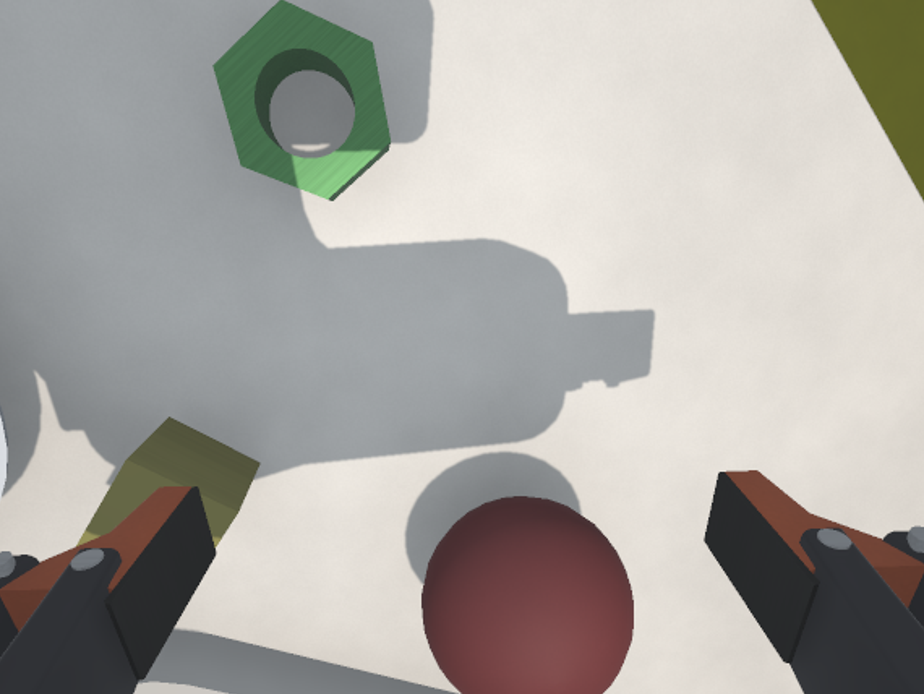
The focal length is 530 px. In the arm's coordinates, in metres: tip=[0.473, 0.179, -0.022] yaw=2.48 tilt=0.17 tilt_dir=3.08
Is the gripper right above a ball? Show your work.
Ball: at (527, 608)
Where the gripper would land: (425, 401)
Gap right in the image ≈ 0.020 m
Gap up in the image ≈ -0.040 m
Image right, in the arm's axes = (cos(yaw), sin(yaw)) = (cos(2.48), sin(2.48)) = (-0.789, 0.614)
Image up, in the arm's axes = (-sin(yaw), cos(yaw)) = (-0.614, -0.789)
Move = gap right × image right + gap up × image up = 0.020 × (-0.789, 0.614) + (-0.040) × (-0.614, -0.789) = (0.009, 0.044) m
Target = tip + move = (0.473, 0.179) + (0.009, 0.044) = (0.482, 0.223) m
Length of the move = √(0.009² + 0.044²) = 0.045 m
Lined up (within 0.02 m)? 0.045 ≥ 0.02, so no
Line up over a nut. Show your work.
Nut: at (282, 57)
Where the gripper would land: (425, 401)
Gap right in the image ≈ -0.032 m
Gap up in the image ≈ 0.098 m
Image right, in the arm's axes = (cos(yaw), sin(yaw)) = (cos(2.48), sin(2.48)) = (-0.789, 0.614)
Image up, in the arm's axes = (-sin(yaw), cos(yaw)) = (-0.614, -0.789)
Move = gap right × image right + gap up × image up = -0.032 × (-0.789, 0.614) + 0.098 × (-0.614, -0.789) = (-0.035, -0.097) m
Target = tip + move = (0.473, 0.179) + (-0.035, -0.097) = (0.438, 0.082) m
Length of the move = √((-0.035)² + (-0.097)²) = 0.103 m
Lined up already (within 0.02 m)? 0.103 ≥ 0.02, so no
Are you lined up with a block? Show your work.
Block: at (177, 466)
Where the gripper would land: (425, 401)
Gap right in the image ≈ -0.074 m
Gap up in the image ≈ -0.006 m
Image right, in the arm's axes = (cos(yaw), sin(yaw)) = (cos(2.48), sin(2.48)) = (-0.789, 0.614)
Image up, in the arm's axes = (-sin(yaw), cos(yaw)) = (-0.614, -0.789)
Move = gap right × image right + gap up × image up = -0.074 × (-0.789, 0.614) + (-0.006) × (-0.614, -0.789) = (0.062, -0.041) m
Target = tip + move = (0.473, 0.179) + (0.062, -0.041) = (0.535, 0.138) m
Length of the move = √(0.062² + (-0.041)²) = 0.074 m
Lined up (within 0.02 m)? 0.074 ≥ 0.02, so no
